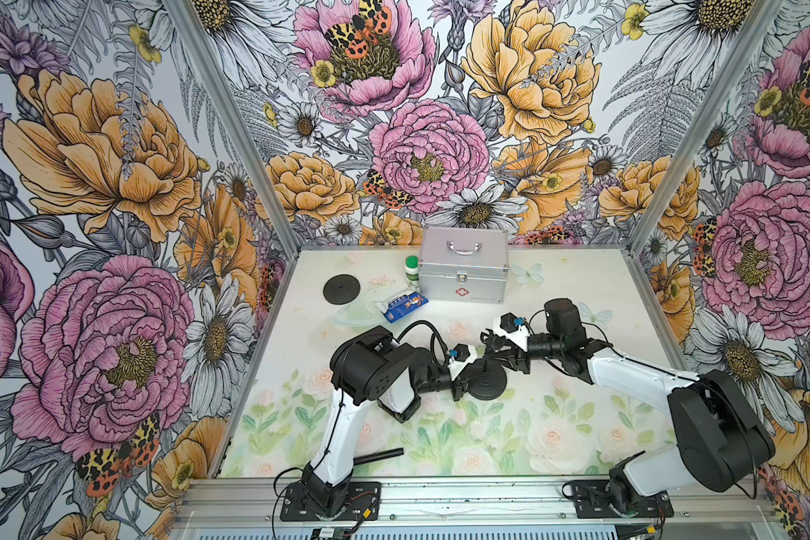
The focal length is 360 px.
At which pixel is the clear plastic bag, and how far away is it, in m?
(364, 312), 1.073 m
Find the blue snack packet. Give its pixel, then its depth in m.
(405, 303), 1.053 m
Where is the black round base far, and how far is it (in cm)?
(338, 289), 110.4 cm
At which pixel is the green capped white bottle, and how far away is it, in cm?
(412, 266), 105.3 cm
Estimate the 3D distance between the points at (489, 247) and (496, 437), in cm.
49.6
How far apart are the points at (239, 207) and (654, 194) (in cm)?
121.2
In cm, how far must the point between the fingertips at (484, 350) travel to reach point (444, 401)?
18.1
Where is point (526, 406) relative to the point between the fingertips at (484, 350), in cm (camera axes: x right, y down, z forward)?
10.7, 15.0, 5.2
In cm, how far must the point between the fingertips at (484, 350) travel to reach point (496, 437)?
21.1
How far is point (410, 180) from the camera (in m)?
1.07
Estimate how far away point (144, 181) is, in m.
0.66
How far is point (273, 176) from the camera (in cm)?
105.6
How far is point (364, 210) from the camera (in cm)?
115.7
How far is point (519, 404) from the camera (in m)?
0.89
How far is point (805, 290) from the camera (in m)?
0.68
